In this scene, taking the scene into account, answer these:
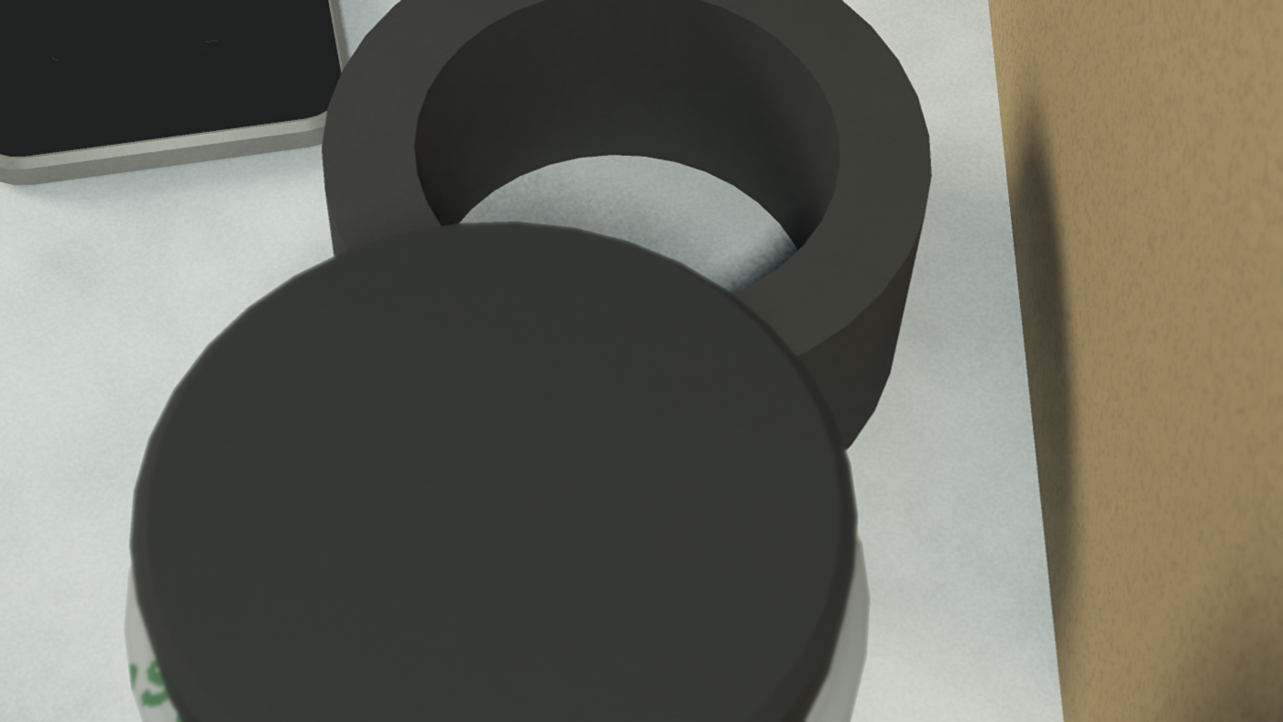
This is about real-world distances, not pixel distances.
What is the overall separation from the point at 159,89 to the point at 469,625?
0.25m

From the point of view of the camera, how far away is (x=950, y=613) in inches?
15.41

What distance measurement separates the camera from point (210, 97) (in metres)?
0.45

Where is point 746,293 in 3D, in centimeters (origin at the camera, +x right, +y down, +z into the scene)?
(1.8, -1.1, 37.1)

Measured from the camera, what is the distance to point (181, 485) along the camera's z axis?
0.767 ft

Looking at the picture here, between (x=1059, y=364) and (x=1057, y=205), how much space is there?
0.03 m

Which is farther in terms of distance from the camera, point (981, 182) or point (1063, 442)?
point (981, 182)

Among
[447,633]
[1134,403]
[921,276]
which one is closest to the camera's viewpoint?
[447,633]

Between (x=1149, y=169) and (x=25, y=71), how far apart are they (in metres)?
0.24

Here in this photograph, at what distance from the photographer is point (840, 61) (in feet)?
1.32

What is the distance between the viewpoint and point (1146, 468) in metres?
0.33

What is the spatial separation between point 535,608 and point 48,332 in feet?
0.73

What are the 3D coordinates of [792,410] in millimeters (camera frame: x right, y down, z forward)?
(17, 5, 242)

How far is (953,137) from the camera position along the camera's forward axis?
0.46 metres

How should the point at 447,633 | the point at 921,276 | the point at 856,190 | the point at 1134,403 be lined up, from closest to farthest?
1. the point at 447,633
2. the point at 1134,403
3. the point at 856,190
4. the point at 921,276

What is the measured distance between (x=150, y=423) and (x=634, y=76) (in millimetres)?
115

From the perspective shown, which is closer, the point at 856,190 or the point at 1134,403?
the point at 1134,403

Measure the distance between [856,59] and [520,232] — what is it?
16.3 centimetres

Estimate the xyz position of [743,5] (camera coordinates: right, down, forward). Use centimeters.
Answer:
(1.9, -6.7, 41.0)

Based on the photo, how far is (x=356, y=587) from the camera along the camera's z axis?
22.7 cm

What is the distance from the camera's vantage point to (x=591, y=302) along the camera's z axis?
0.25 meters

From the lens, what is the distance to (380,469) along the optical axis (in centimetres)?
23.6
